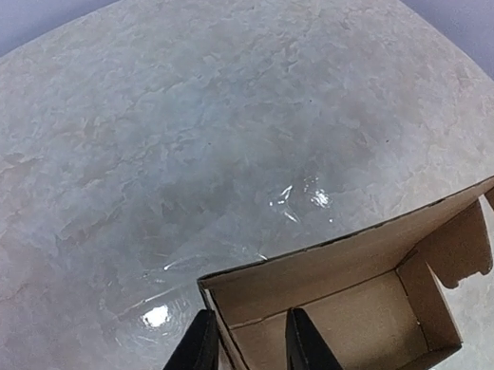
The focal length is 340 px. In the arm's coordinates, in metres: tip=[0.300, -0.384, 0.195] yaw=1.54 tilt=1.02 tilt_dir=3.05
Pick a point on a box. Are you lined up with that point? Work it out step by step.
Box: at (367, 288)
Where the gripper would land if it went straight down: (227, 337)
Error right in the image: about 0.122 m
Error up in the image: about 0.037 m
Image right, in the arm's axes = (cos(yaw), sin(yaw)) = (cos(1.54), sin(1.54)) = (0.031, 1.000)
Image up, in the arm's axes = (-sin(yaw), cos(yaw)) = (-1.000, 0.031)
Move = error right * image right + error up * image up = 0.122 * (0.031, 1.000) + 0.037 * (-1.000, 0.031) = (-0.033, 0.123) m
New position = tip + move = (0.300, -0.384) + (-0.033, 0.123) = (0.267, -0.261) m
Length of the move = sqrt((-0.033)^2 + 0.123^2) = 0.127 m
Lined up (within 0.02 m)? 0.127 >= 0.02, so no
